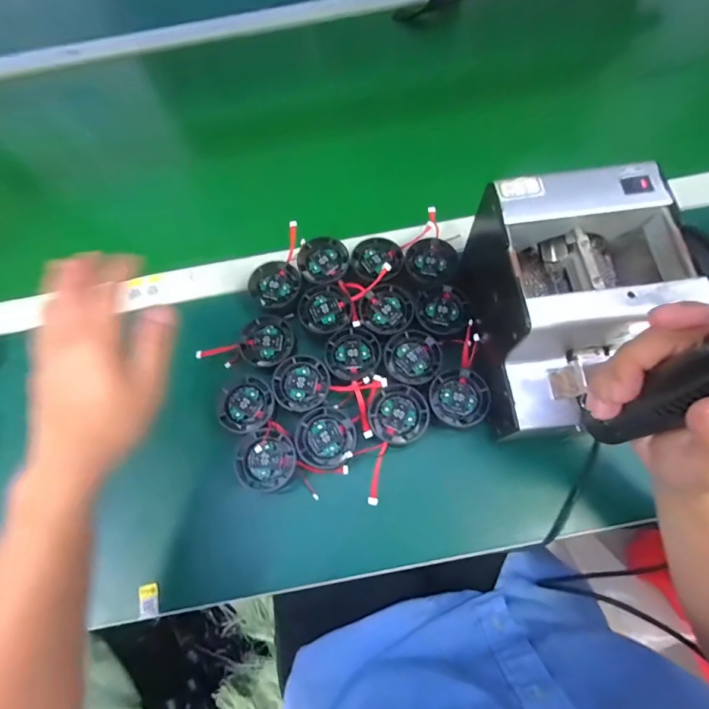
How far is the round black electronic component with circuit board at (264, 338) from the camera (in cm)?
40.4
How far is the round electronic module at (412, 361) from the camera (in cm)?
38.0
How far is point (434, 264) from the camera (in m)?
0.414
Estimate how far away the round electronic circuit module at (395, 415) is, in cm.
36.4
